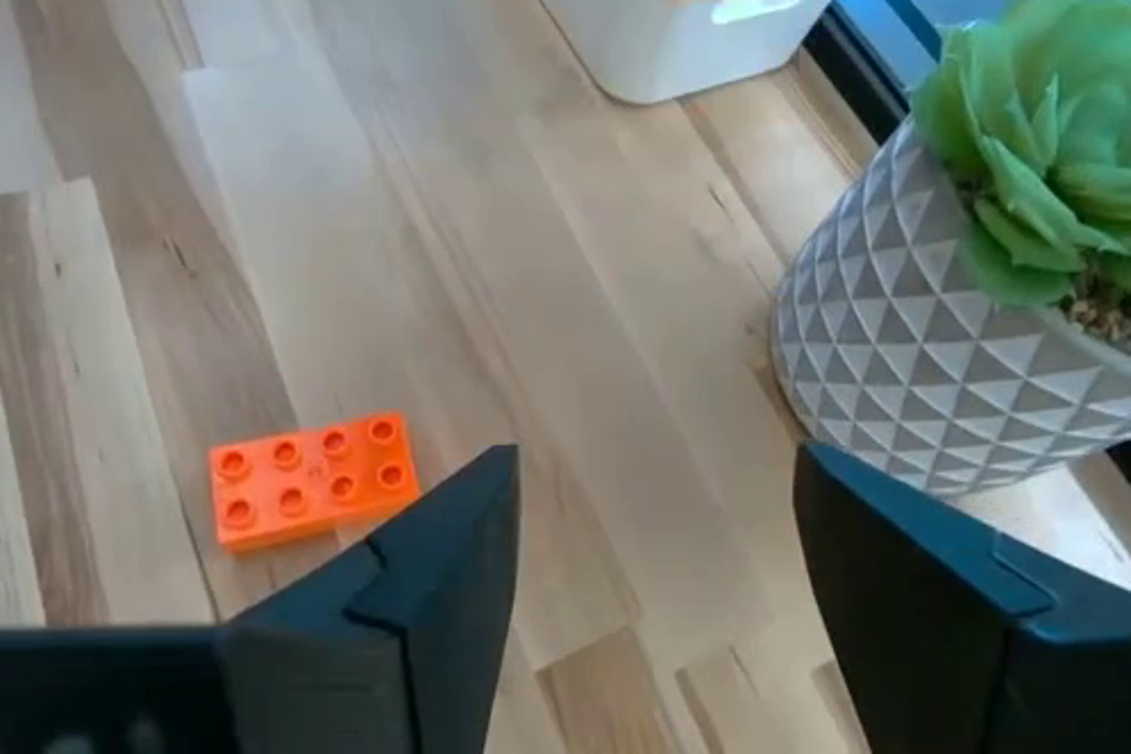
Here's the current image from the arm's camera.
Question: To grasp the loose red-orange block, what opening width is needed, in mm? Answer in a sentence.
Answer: I'd say 34mm.

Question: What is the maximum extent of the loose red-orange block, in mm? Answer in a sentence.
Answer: It comes to about 64mm.

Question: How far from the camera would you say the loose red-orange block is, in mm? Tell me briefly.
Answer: Looks like 243mm.

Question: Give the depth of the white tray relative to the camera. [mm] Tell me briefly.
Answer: Roughly 321mm.

